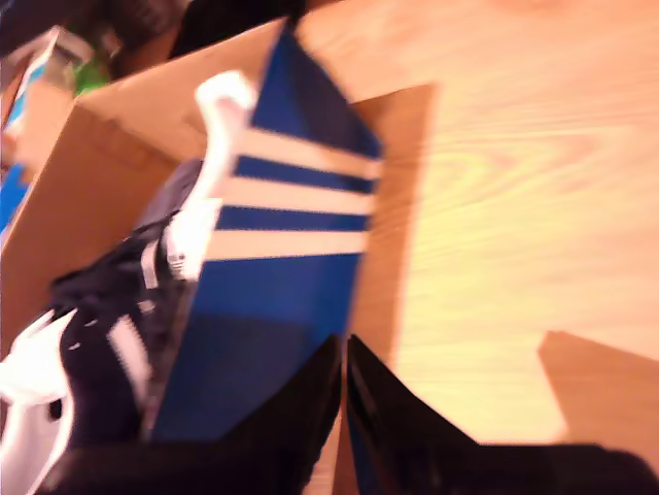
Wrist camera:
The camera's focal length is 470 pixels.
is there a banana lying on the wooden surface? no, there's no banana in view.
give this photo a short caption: gripper over an open box with a blue striped flap
What is the Euclidean distance between the surface at (x=144, y=383) and the surface at (x=621, y=427) (inches)? Round it. 8
The surface at (x=144, y=383) is further than the surface at (x=554, y=463) by how much (inches)? Round it. 7
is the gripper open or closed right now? it looks closed or very nearly closed, with the black fingertips almost touching.
So how far away from us is the shoe at (x=92, y=339) in this picture (inches)? Round it. 9
